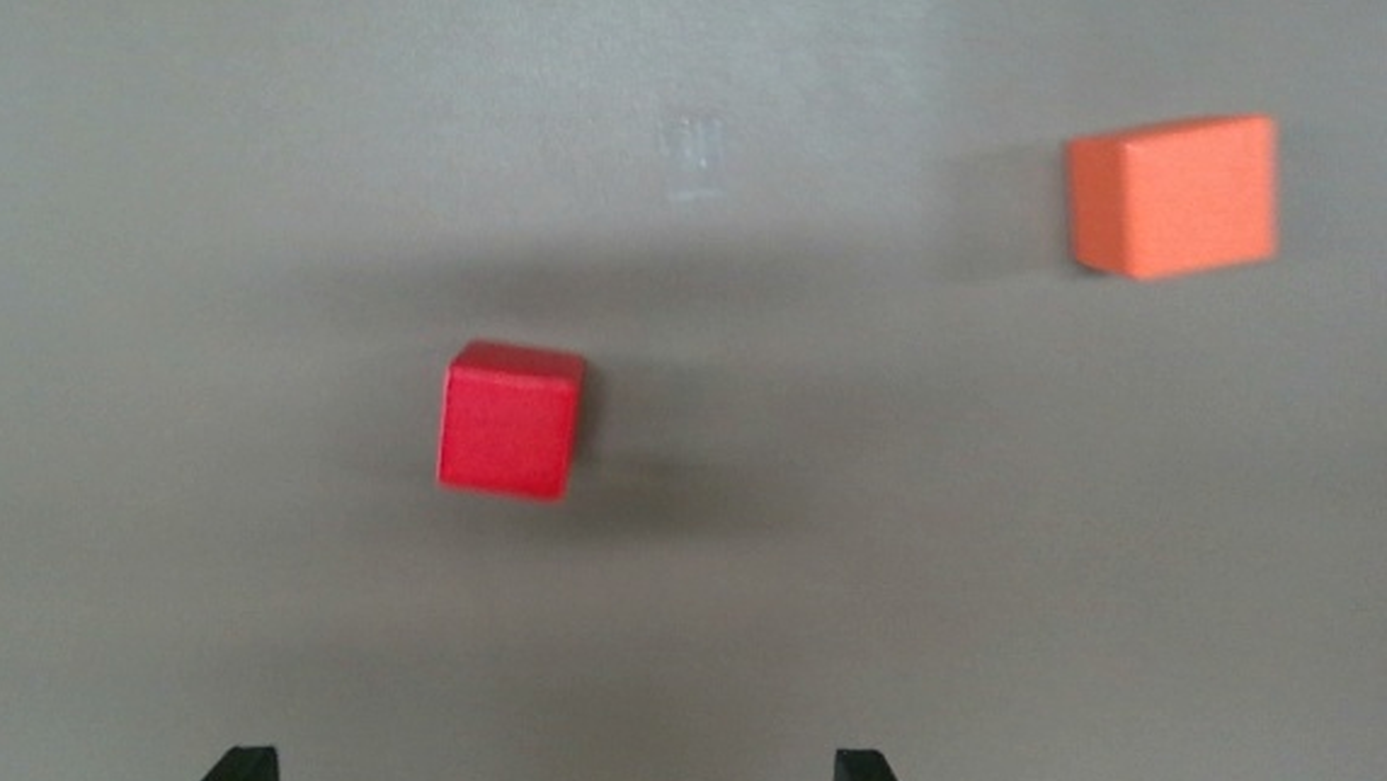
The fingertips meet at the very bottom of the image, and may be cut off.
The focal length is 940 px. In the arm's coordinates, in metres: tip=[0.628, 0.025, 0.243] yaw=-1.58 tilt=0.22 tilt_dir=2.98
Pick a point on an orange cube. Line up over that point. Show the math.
Orange cube: pixel (1174, 197)
Where the gripper would land: (612, 390)
Error right in the image ≈ 0.200 m
Error up in the image ≈ 0.081 m
Image right, in the arm's axes = (cos(yaw), sin(yaw)) = (cos(-1.58), sin(-1.58)) = (-0.009, -1.000)
Image up, in the arm's axes = (-sin(yaw), cos(yaw)) = (1.000, -0.009)
Move = error right × image right + error up × image up = 0.200 × (-0.009, -1.000) + 0.081 × (1.000, -0.009) = (0.079, -0.201) m
New position = tip + move = (0.628, 0.025) + (0.079, -0.201) = (0.707, -0.176) m
Distance to move = √(0.079² + (-0.201)²) = 0.216 m
Lined up already (within 0.02 m)? 0.216 ≥ 0.02, so no
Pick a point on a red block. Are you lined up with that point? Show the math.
Red block: pixel (510, 398)
Where the gripper would land: (612, 390)
Error right in the image ≈ -0.036 m
Error up in the image ≈ 0.011 m
Image right, in the arm's axes = (cos(yaw), sin(yaw)) = (cos(-1.58), sin(-1.58)) = (-0.009, -1.000)
Image up, in the arm's axes = (-sin(yaw), cos(yaw)) = (1.000, -0.009)
Move = error right × image right + error up × image up = -0.036 × (-0.009, -1.000) + 0.011 × (1.000, -0.009) = (0.011, 0.036) m
New position = tip + move = (0.628, 0.025) + (0.011, 0.036) = (0.639, 0.061) m
Distance to move = √(0.011² + 0.036²) = 0.038 m
Lined up (within 0.02 m)? 0.038 ≥ 0.02, so no
